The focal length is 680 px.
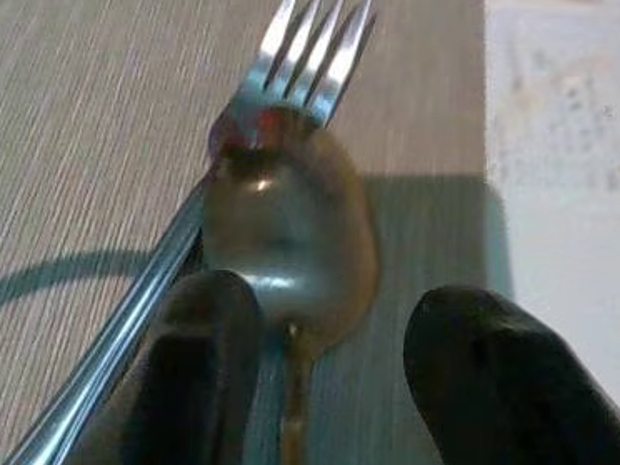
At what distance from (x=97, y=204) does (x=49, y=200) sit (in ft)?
0.04

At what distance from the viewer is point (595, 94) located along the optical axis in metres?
0.20

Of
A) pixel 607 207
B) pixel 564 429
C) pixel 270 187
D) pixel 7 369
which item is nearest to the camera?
pixel 564 429

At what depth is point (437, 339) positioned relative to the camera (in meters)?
0.10

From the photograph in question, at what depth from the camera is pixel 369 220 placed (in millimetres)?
156

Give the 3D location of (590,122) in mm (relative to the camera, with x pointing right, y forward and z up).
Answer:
(78, 191, 30)

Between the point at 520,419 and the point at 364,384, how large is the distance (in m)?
0.07

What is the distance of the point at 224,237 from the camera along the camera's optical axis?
0.15 metres

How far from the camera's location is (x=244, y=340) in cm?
9.1

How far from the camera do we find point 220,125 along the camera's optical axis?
0.17m

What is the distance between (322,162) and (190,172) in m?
0.03

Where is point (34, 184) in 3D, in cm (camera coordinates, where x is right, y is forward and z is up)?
(-6.5, 15.6, 1.1)

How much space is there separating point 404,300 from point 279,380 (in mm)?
34

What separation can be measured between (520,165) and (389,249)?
4.9cm

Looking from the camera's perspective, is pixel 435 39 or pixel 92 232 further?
pixel 435 39

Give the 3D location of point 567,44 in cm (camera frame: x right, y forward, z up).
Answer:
(7.7, 20.6, 5.6)

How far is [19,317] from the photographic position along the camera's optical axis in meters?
0.14

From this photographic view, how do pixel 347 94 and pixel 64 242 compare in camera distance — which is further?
pixel 347 94

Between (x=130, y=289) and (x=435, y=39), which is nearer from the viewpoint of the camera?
(x=130, y=289)

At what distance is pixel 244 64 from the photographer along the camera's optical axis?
0.18 meters

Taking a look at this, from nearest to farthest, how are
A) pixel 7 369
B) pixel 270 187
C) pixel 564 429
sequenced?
pixel 564 429
pixel 7 369
pixel 270 187

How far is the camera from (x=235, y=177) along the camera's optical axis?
0.16 m

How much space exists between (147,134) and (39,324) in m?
0.06
